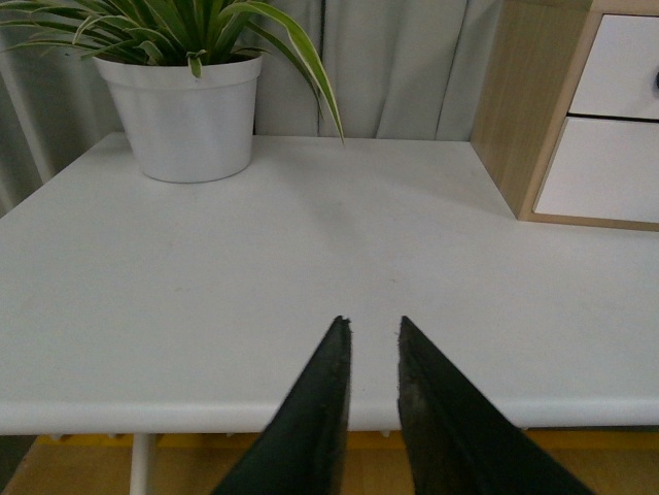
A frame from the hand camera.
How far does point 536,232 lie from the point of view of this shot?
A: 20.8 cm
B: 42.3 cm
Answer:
B: 42.3 cm
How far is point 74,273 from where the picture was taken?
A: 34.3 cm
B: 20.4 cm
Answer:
A: 34.3 cm
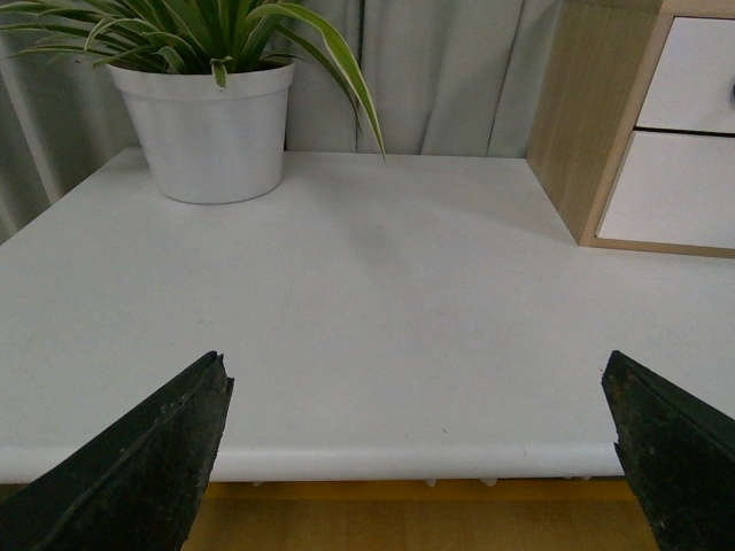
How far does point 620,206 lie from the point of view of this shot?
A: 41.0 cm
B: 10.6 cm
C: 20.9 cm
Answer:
A: 41.0 cm
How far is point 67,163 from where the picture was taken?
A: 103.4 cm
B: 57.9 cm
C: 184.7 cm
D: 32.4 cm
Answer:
B: 57.9 cm
